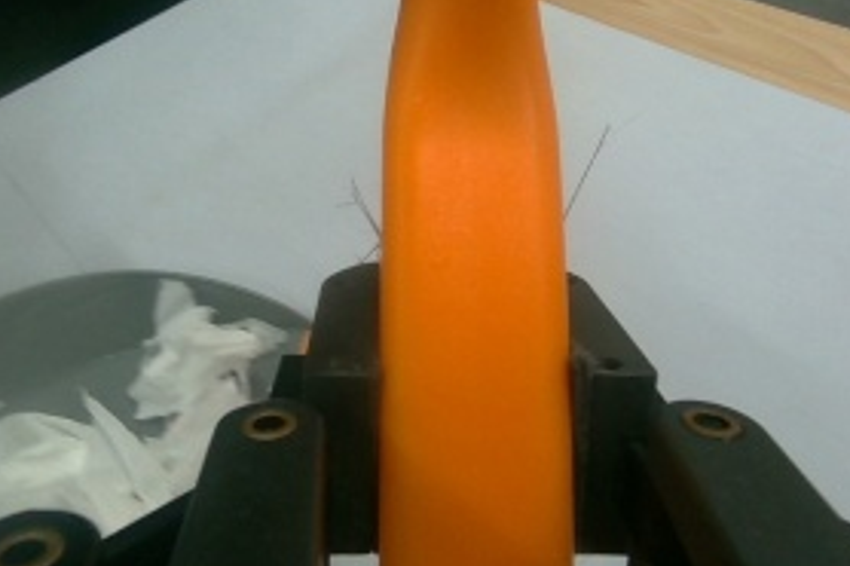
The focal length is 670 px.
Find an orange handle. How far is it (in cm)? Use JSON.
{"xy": [475, 530], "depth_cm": 7.5}
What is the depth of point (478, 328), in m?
0.081
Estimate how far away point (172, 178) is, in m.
0.334
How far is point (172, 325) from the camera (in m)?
0.275
